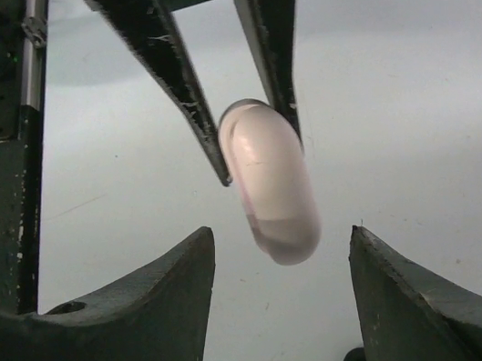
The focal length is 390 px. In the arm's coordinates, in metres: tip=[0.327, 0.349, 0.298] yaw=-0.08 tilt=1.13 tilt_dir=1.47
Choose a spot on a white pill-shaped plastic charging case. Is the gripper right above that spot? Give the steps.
White pill-shaped plastic charging case: pixel (260, 143)
Going straight down, the gripper lands at: (282, 234)
Offset right in the picture ≈ -0.009 m
Offset up in the picture ≈ 0.028 m
Picture right, in the arm's axes = (cos(yaw), sin(yaw)) = (cos(-0.08), sin(-0.08)) = (0.997, -0.080)
Picture up, in the arm's axes = (-sin(yaw), cos(yaw)) = (0.080, 0.997)
Move = offset right × picture right + offset up × picture up = -0.009 × (0.997, -0.080) + 0.028 × (0.080, 0.997) = (-0.007, 0.029) m
Goal = tip + move = (0.327, 0.349) + (-0.007, 0.029) = (0.320, 0.378) m
Length of the move = √((-0.007)² + 0.029²) = 0.030 m
Lined up (within 0.02 m)? 0.030 ≥ 0.02, so no
